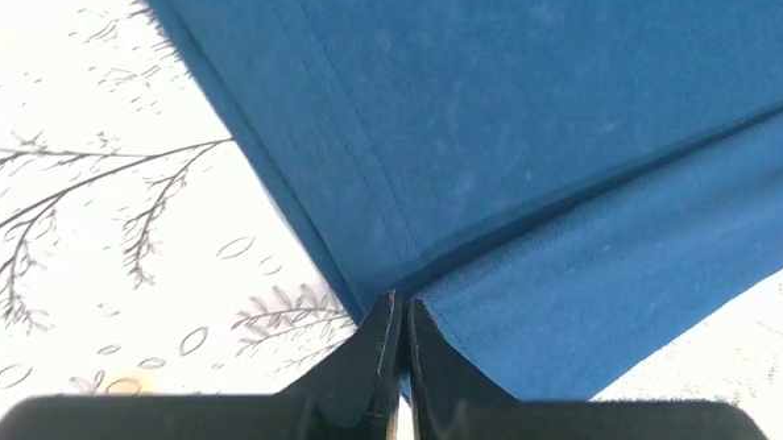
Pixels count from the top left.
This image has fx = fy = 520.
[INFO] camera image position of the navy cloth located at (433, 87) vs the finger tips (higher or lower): higher
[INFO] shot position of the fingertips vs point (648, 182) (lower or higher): lower
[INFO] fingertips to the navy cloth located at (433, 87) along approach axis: 4.4 cm
